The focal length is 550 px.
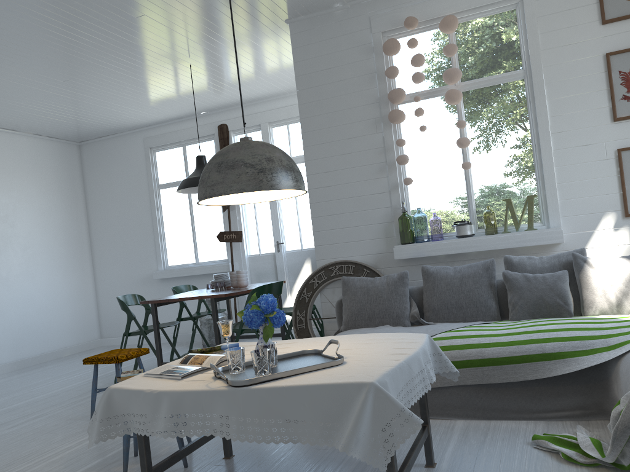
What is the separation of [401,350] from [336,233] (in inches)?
112

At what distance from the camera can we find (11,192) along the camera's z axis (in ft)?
27.6

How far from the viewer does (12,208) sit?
8.40 metres

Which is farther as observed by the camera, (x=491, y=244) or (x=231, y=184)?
(x=491, y=244)

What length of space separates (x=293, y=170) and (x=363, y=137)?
2.76 m

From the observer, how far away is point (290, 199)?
838 centimetres

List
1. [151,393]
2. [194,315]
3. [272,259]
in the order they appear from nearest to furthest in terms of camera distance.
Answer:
[151,393] → [194,315] → [272,259]

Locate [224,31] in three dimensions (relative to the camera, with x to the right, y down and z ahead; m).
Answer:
(-0.95, -2.26, 5.76)

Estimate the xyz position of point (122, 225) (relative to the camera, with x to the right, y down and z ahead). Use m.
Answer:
(-3.35, -0.36, 9.51)

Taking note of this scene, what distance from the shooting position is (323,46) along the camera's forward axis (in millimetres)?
5549

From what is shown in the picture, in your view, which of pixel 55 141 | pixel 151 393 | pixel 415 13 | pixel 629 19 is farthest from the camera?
pixel 55 141

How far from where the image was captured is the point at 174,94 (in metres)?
7.69

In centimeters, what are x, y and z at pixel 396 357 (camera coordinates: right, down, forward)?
(39, 54, 263)

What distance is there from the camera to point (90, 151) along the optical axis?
383 inches

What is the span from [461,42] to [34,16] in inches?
155

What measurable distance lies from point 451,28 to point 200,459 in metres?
4.16

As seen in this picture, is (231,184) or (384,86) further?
(384,86)

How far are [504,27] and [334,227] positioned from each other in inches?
96.1

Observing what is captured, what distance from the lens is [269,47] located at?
6342 mm

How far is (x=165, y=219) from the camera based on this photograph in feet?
30.3

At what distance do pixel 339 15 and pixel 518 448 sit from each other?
4.30 meters

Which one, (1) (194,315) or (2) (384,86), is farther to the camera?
(1) (194,315)

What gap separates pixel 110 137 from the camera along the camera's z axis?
31.3 feet
